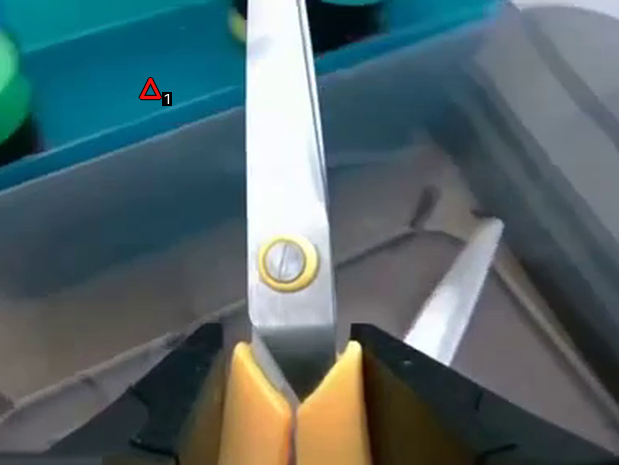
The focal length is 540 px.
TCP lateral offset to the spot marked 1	Left: 1.7 inches
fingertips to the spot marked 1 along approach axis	4.5 inches
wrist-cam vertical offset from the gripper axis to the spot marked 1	Up: 1.7 inches
